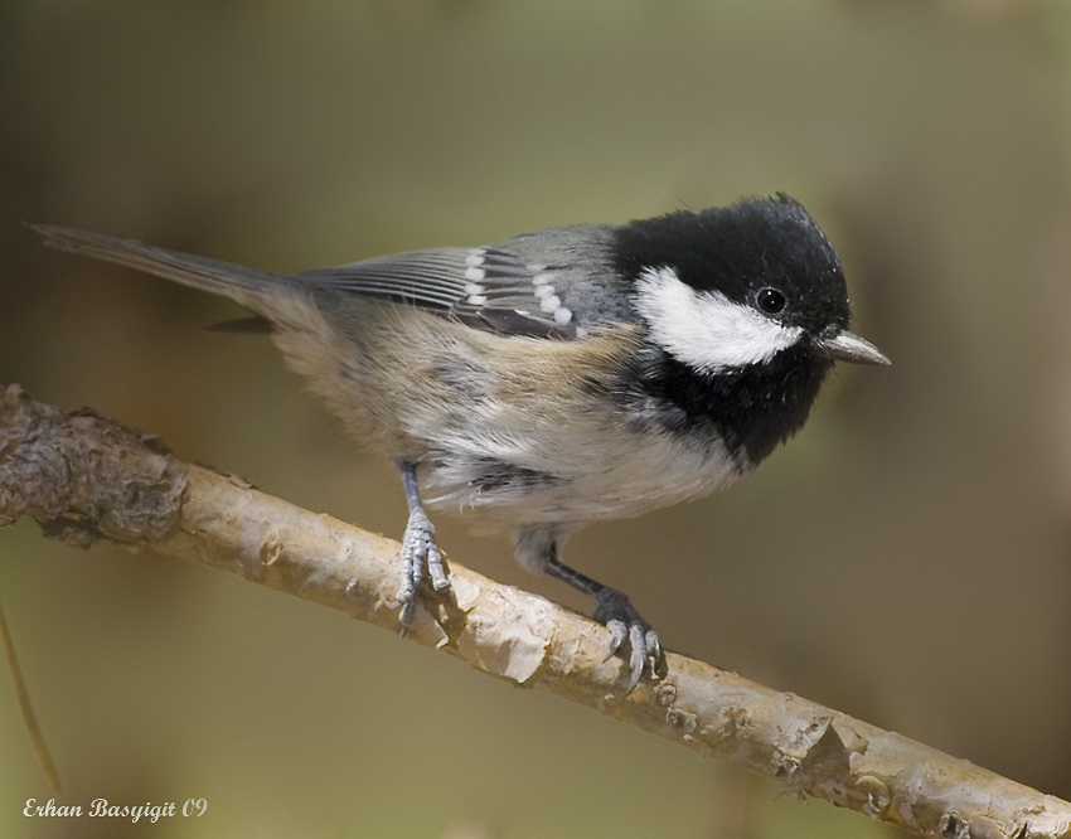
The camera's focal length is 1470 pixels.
Q: What's the range from the camera to the bird? Report lengths in mm. Roughly is fine.
A: 177 mm
Q: How far off is the spot at pixel (890, 285) from the bird at pixel (555, 369)? Report lengths in mm. Roughly is fine.
A: 45 mm
Q: how far the spot at pixel (853, 498) from the spot at pixel (221, 1)
Report lengths in mm. Roughly is fine.
A: 100 mm
Q: Work out how far the spot at pixel (221, 1) is from the camera's viewpoint. Report lengths in mm. Roughly is fine.
A: 179 mm
Q: Please tell me the depth of the spot at pixel (853, 498) as seen from the camera. Report lengths in mm. Roughly is fine.
A: 189 mm
Q: Camera-to-spot at pixel (890, 285) range? Report lengths in mm. Roughly is fine.
A: 186 mm
Q: what is distance of the spot at pixel (566, 432) to the camera
Report lengths in mm. Roughly is fine.
A: 176 mm
